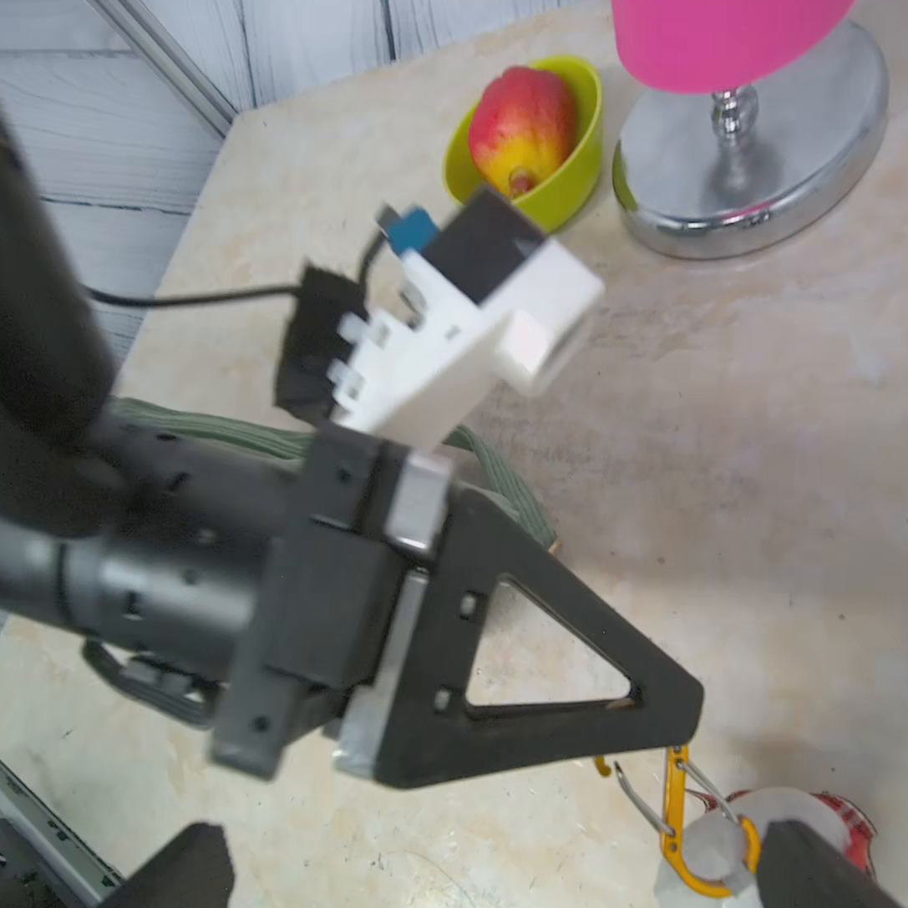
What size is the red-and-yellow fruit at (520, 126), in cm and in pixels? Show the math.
Real span ≈ 6.1 cm
Opposite edges: (486, 88), (557, 166)
Span in pixels = √((557 - 486)² + (166 - 88)²) = 105 px
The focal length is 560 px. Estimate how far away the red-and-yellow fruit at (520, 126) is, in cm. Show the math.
Depth = focal length × real span / span in pixels = 560 × 6.1 / 105 = 32.5 cm
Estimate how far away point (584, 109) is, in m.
0.347
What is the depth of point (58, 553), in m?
0.126
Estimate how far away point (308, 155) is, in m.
0.556
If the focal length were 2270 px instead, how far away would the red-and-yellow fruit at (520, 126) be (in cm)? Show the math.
Depth = focal length × real span / span in pixels = 2270 × 6.1 / 105 = 131.9 cm
